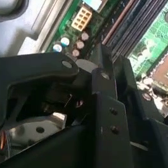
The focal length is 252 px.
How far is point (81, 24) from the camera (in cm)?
20.9
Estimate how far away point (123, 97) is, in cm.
12.6
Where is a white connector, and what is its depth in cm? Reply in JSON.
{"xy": [81, 17], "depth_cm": 20.6}
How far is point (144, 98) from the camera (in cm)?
12.4
